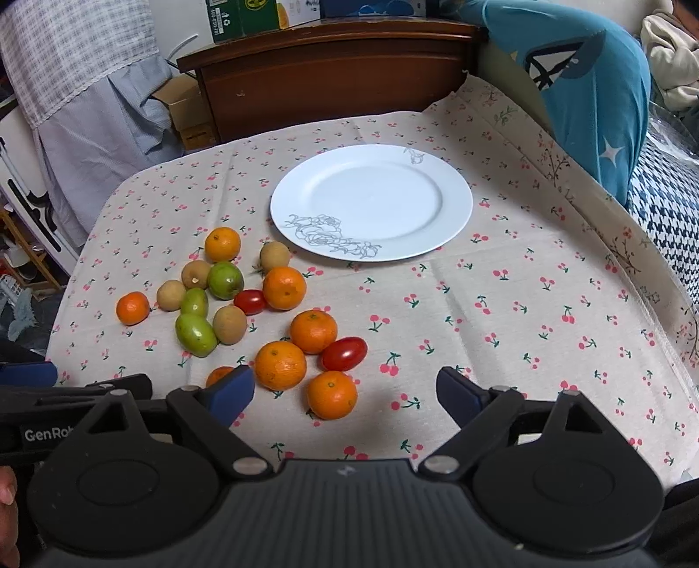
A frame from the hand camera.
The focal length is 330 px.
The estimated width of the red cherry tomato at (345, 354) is 0.8 inches.
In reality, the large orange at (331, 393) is 1.2 inches wide.
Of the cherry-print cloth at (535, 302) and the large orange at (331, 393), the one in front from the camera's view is the large orange.
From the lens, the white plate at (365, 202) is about 12.8 inches away.
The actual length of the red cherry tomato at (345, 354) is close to 1.3 inches.
